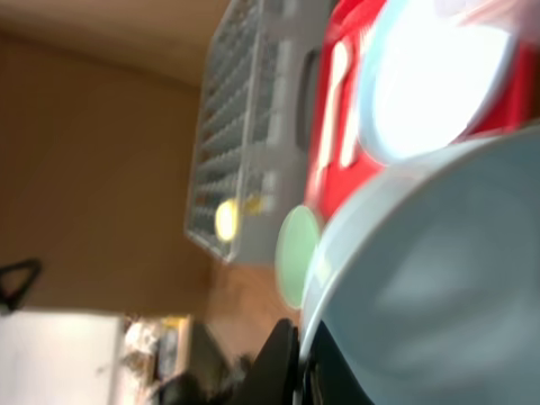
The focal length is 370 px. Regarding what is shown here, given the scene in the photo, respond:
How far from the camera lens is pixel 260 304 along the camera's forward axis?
0.663 m

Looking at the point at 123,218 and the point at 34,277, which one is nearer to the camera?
the point at 34,277

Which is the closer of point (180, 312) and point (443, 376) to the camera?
point (443, 376)

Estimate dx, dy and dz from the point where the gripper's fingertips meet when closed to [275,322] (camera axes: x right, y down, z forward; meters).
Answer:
(0.002, 0.158, 0.495)

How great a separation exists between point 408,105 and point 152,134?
0.874 meters

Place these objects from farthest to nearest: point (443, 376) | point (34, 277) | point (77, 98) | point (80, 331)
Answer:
point (80, 331), point (77, 98), point (34, 277), point (443, 376)

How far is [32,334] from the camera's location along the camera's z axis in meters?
2.322

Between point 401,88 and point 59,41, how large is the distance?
101.0 cm

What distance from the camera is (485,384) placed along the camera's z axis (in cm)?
12.8

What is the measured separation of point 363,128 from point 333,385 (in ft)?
1.130

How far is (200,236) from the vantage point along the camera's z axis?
732mm

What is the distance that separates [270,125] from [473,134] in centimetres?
30.3

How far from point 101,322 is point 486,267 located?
8.739ft

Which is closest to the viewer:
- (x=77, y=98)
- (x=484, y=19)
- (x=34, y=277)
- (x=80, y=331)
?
(x=484, y=19)

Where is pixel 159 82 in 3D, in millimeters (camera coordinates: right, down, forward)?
(-316, -346, 1077)

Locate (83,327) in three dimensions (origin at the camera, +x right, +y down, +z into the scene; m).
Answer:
(-1.165, 0.790, 2.391)

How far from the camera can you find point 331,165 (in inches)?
18.35

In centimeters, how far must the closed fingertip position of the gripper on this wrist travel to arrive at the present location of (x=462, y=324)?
7.8

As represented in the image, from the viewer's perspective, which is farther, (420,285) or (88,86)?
(88,86)

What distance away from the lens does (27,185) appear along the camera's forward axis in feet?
3.223

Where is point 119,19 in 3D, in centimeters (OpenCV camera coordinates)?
(-38.2, -46.9, 96.1)

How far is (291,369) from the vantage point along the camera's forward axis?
70mm

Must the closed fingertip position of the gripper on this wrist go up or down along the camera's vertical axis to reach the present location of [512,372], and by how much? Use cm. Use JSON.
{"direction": "down", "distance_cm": 2.8}

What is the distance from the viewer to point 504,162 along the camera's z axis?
110 millimetres

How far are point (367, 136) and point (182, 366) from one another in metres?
1.944

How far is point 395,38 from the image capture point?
360 millimetres

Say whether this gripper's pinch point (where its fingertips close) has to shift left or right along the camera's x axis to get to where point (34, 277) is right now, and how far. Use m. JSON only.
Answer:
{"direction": "left", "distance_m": 0.305}
